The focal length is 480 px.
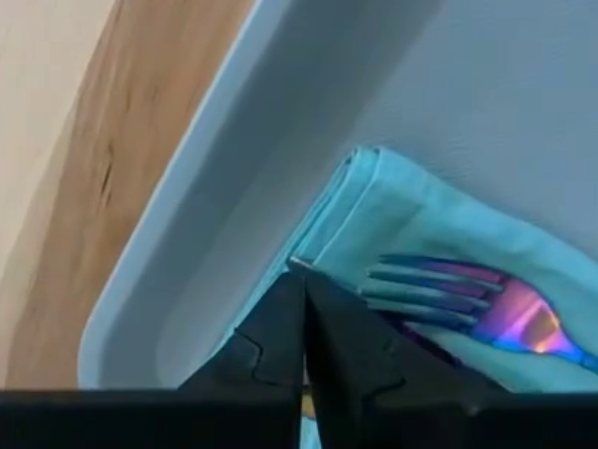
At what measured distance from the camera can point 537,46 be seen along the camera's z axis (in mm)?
127

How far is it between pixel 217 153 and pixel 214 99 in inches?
0.60

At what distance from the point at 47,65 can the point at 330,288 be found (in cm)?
11.9

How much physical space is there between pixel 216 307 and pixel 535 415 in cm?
13.7

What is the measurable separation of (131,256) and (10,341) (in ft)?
0.304

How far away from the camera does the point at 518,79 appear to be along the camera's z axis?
0.130 metres

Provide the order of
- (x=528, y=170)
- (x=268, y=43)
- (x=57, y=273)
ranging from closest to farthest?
(x=268, y=43), (x=528, y=170), (x=57, y=273)

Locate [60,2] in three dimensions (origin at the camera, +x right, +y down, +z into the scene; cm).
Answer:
(-7.3, -6.8, 13.9)

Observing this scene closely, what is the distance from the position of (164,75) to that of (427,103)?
79 millimetres

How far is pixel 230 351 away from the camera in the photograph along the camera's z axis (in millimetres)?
69

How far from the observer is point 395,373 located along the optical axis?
6.4 centimetres

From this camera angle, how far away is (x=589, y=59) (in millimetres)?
127

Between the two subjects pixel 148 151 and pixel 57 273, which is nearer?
pixel 148 151

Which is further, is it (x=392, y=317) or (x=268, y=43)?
(x=392, y=317)

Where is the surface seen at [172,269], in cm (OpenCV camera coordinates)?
(-4.1, 1.4, 15.0)

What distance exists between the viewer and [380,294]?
0.146 meters

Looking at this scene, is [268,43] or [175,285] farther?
[175,285]

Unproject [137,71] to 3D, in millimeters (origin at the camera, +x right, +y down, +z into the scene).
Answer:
(-51, -48, 144)

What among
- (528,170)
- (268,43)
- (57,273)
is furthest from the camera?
(57,273)

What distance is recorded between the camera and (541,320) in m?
0.146

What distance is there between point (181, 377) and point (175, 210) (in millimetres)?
74

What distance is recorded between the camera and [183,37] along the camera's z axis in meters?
0.139

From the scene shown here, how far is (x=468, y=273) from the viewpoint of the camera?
14.2 cm
